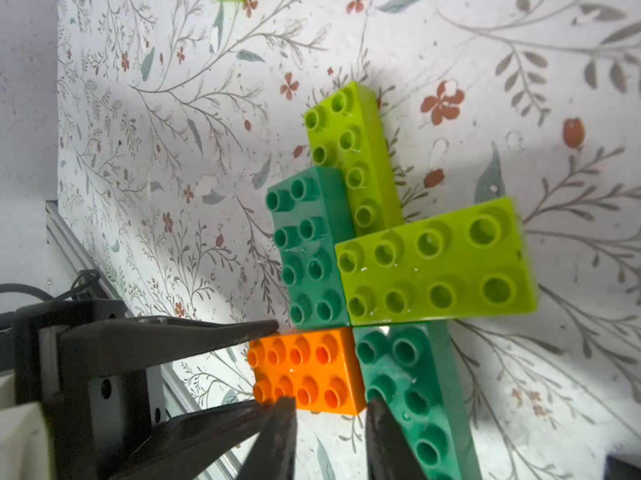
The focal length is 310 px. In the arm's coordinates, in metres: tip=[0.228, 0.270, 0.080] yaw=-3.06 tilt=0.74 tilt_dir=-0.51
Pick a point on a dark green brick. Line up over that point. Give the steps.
Dark green brick: pixel (418, 400)
Spot straight below the gripper: (373, 383)
Offset right in the image ~ 0.016 m
Offset up in the image ~ -0.001 m
Image right, in the arm's axes = (cos(yaw), sin(yaw)) = (cos(-3.06), sin(-3.06)) = (-0.997, -0.082)
Image up, in the arm's axes = (-sin(yaw), cos(yaw)) = (0.082, -0.997)
Move = offset right * image right + offset up * image up = 0.016 * (-0.997, -0.082) + (-0.001) * (0.082, -0.997) = (-0.016, 0.000) m
Target = tip + move = (0.228, 0.270) + (-0.016, 0.000) = (0.212, 0.270) m
Length of the move = sqrt((-0.016)**2 + 0.000**2) = 0.016 m
Lined up before moving (within 0.02 m)? 0.016 < 0.02, so yes
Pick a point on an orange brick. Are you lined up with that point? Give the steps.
Orange brick: pixel (306, 368)
Spot straight below the gripper: (373, 383)
Offset right in the image ~ -0.032 m
Offset up in the image ~ -0.002 m
Image right, in the arm's axes = (cos(yaw), sin(yaw)) = (cos(-3.06), sin(-3.06)) = (-0.997, -0.082)
Image up, in the arm's axes = (-sin(yaw), cos(yaw)) = (0.082, -0.997)
Move = offset right * image right + offset up * image up = -0.032 * (-0.997, -0.082) + (-0.002) * (0.082, -0.997) = (0.032, 0.005) m
Target = tip + move = (0.228, 0.270) + (0.032, 0.005) = (0.260, 0.275) m
Length of the move = sqrt(0.032**2 + 0.005**2) = 0.032 m
Lined up (within 0.02 m)? 0.032 >= 0.02, so no
